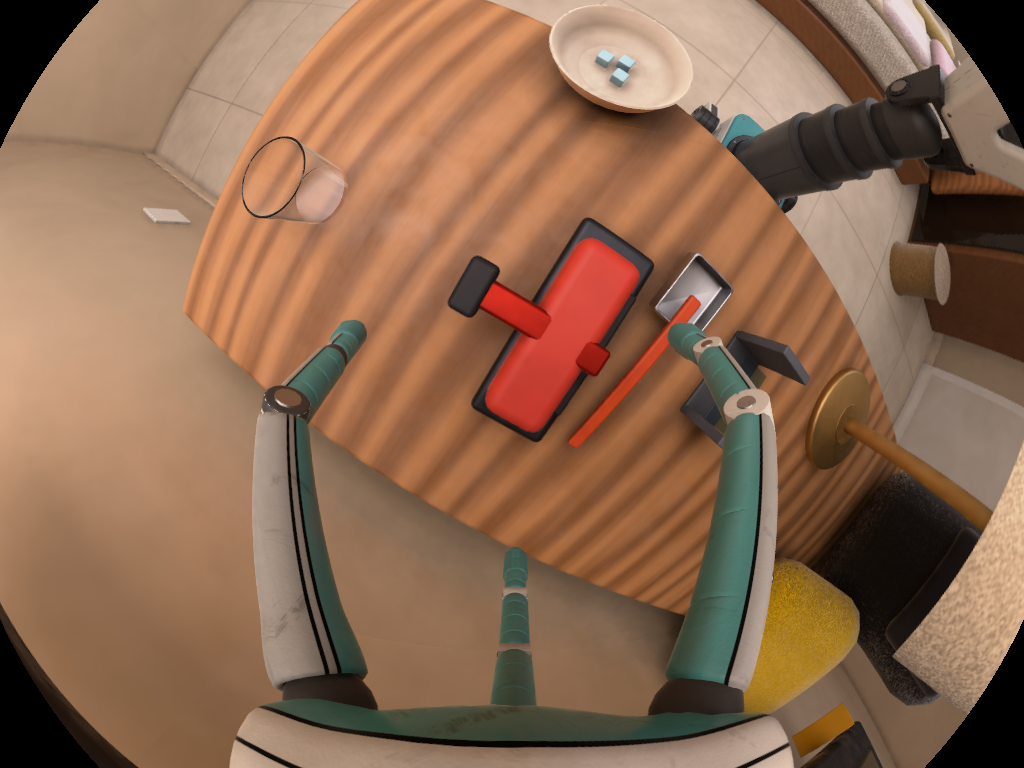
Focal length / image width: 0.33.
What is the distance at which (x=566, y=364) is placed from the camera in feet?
0.83

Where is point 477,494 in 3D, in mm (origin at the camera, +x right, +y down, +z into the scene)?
(-39, 124, 366)

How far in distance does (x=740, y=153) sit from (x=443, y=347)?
0.78 metres

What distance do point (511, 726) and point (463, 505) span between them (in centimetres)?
37.4

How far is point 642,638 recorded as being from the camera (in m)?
0.47

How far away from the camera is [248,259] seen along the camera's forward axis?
287mm

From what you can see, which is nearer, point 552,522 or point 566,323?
point 566,323

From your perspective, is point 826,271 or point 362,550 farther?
point 826,271

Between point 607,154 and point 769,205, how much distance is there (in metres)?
0.20

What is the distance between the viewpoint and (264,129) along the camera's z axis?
0.24m

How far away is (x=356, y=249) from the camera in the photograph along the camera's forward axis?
0.946 feet

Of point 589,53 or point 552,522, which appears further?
point 552,522

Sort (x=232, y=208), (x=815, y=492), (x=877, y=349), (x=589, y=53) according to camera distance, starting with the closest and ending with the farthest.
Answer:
(x=589, y=53) → (x=232, y=208) → (x=815, y=492) → (x=877, y=349)

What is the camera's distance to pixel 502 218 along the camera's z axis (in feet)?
0.92

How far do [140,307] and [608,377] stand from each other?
0.75 meters

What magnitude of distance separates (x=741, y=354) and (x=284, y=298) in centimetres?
49.6

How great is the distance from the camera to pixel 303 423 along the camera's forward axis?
7.7 cm

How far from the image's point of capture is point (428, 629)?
12.08 inches

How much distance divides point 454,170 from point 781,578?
663mm

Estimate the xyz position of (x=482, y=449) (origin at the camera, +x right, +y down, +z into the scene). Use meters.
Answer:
(-0.031, 0.068, 0.348)

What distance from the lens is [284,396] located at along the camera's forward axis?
0.258 feet

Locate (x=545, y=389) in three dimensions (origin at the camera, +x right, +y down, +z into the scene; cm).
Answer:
(2.6, 0.4, 25.8)

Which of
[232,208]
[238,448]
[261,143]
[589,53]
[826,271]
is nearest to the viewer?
[589,53]
